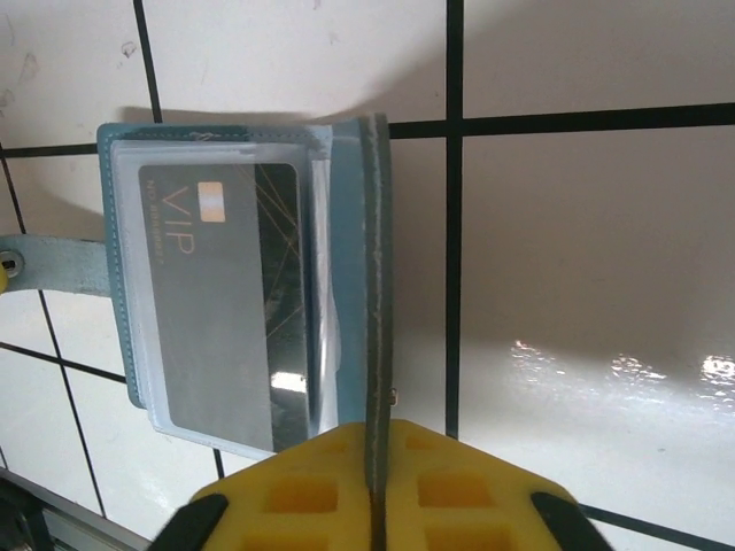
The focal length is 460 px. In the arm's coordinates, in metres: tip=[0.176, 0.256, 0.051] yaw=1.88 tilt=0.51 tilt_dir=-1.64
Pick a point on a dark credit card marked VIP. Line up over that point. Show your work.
Dark credit card marked VIP: pixel (229, 300)
Spot straight below the gripper: (442, 365)
Offset right in the image: about -0.057 m
Offset up in the image: about 0.018 m
Image right, in the arm's axes = (cos(yaw), sin(yaw)) = (cos(1.88), sin(1.88)) = (-0.304, 0.953)
Image up, in the arm's axes = (-sin(yaw), cos(yaw)) = (-0.953, -0.304)
Move = offset right * image right + offset up * image up = -0.057 * (-0.304, 0.953) + 0.018 * (-0.953, -0.304) = (0.000, -0.060) m
Goal = tip + move = (0.176, 0.256) + (0.000, -0.060) = (0.176, 0.196) m
Distance to move = sqrt(0.000^2 + (-0.060)^2) = 0.060 m
Lined up before the move (within 0.02 m)? 0.060 >= 0.02, so no
